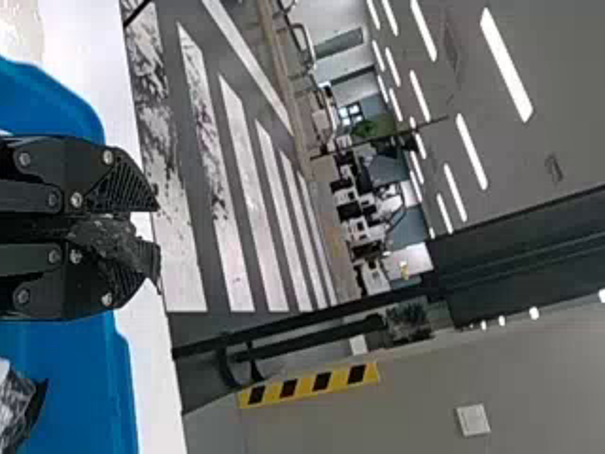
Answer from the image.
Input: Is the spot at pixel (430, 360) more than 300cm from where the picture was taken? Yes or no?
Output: No
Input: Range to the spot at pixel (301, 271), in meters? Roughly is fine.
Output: About 4.74m from the camera.
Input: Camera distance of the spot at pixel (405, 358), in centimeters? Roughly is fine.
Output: I'd estimate 211cm.
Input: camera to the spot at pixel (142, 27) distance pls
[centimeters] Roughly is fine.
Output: About 251cm from the camera.
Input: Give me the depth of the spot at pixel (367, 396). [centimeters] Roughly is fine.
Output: 211cm.
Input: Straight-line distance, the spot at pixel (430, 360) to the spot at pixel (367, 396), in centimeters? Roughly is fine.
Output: Roughly 37cm.
